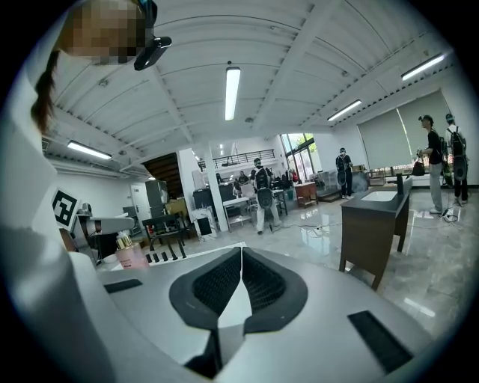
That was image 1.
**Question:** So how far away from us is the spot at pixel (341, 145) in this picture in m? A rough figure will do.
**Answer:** From the viewpoint of this photo, the spot at pixel (341, 145) is 3.4 m away.

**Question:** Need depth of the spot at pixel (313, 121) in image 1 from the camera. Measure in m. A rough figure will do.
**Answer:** Measured from the camera, the spot at pixel (313, 121) in image 1 is 3.0 m away.

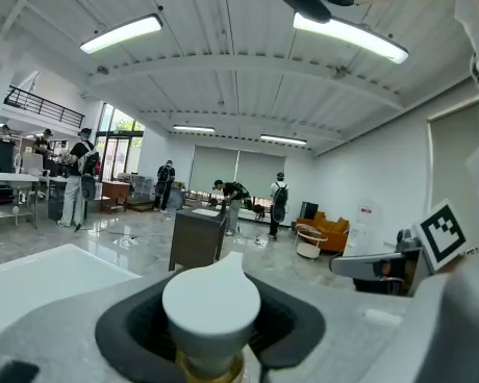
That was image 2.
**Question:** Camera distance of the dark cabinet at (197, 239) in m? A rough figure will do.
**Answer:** The scene depth at the dark cabinet at (197, 239) is 1.5 m.

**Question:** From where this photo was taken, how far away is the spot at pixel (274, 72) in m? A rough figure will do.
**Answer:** In this image, the depth of the spot at pixel (274, 72) is roughly 1.8 m.

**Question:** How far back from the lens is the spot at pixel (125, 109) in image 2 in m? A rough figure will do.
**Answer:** The z-distance from the camera to the spot at pixel (125, 109) in image 2 is 3.1 m.

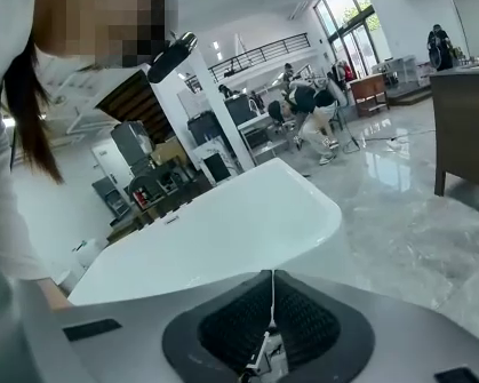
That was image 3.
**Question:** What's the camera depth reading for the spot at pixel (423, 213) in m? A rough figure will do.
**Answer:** The spot at pixel (423, 213) sits 0.7 m from the camera.

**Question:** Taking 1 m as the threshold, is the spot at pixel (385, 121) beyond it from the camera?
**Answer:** Yes.

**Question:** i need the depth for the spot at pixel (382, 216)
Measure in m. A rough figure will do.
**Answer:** The range from the camera to the spot at pixel (382, 216) is 0.8 m.

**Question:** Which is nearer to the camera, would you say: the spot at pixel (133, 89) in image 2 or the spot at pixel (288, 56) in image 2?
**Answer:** Out of the spot at pixel (133, 89) in image 2 and the spot at pixel (288, 56) in image 2, closest to the camera is the spot at pixel (288, 56) in image 2.

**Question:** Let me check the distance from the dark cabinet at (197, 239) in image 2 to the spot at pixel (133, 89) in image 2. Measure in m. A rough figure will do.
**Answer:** The real-world distance between the dark cabinet at (197, 239) in image 2 and the spot at pixel (133, 89) in image 2 is approximately 3.5 m.

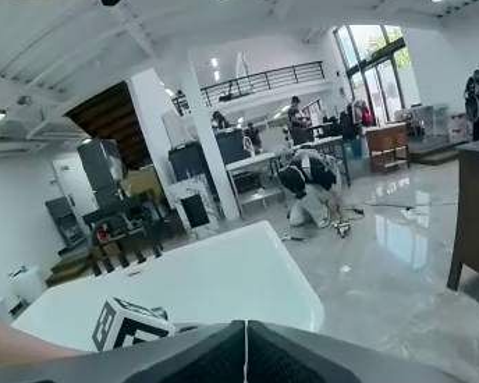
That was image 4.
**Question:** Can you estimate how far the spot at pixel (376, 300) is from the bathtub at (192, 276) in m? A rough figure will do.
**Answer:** Straight-line distance, the bathtub at (192, 276) to the spot at pixel (376, 300): 1.0 m.

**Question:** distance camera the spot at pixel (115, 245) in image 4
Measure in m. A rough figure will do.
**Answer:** In camera coordinates, the spot at pixel (115, 245) in image 4 has a depth of 3.2 m.

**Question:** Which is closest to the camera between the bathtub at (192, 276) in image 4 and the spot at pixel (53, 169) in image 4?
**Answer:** Of the two, the bathtub at (192, 276) in image 4 and the spot at pixel (53, 169) in image 4, the one nearest the camera is the bathtub at (192, 276) in image 4.

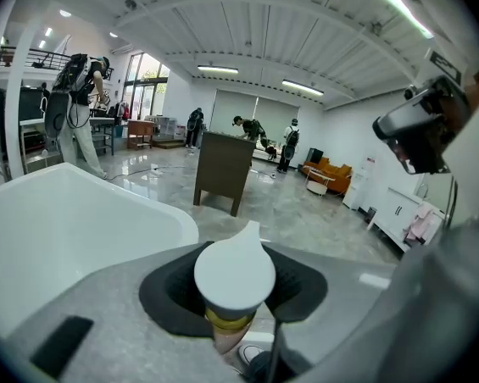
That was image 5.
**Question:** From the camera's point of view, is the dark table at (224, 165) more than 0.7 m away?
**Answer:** Yes.

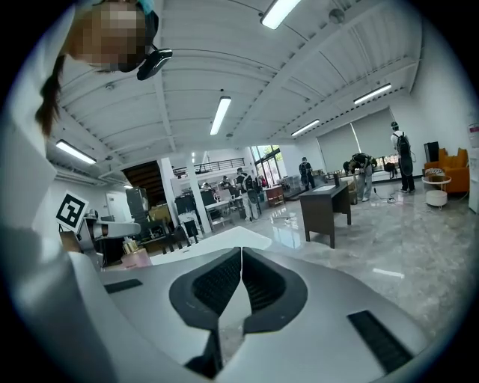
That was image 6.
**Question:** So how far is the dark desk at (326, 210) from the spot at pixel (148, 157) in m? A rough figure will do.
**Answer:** The dark desk at (326, 210) and the spot at pixel (148, 157) sit about 4.3 m from each other.

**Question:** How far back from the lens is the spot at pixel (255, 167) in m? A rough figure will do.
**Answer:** Seen from the camera, the spot at pixel (255, 167) lies at a depth of 5.7 m.

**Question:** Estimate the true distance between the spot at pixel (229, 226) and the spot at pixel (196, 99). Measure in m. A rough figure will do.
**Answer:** Measured point to point, the spot at pixel (229, 226) and the spot at pixel (196, 99) are 3.4 m apart.

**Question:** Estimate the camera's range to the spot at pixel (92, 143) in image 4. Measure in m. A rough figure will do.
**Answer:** The distance between the camera and the spot at pixel (92, 143) in image 4 comes out to 3.2 m.

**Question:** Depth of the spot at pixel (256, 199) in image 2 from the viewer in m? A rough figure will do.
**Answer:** Looking through the camera, the spot at pixel (256, 199) in image 2 is about 5.7 m away.

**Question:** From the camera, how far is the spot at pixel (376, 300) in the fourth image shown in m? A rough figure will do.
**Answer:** Seen from the camera, the spot at pixel (376, 300) in the fourth image shown lies at a depth of 0.9 m.

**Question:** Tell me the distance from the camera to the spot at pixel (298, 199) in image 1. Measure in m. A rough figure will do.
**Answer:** From where the picture was taken, the spot at pixel (298, 199) in image 1 is about 3.6 m away.

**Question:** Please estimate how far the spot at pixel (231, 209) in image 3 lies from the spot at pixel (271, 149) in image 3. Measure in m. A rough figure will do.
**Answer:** The spot at pixel (231, 209) in image 3 and the spot at pixel (271, 149) in image 3 sit about 2.2 m from each other.

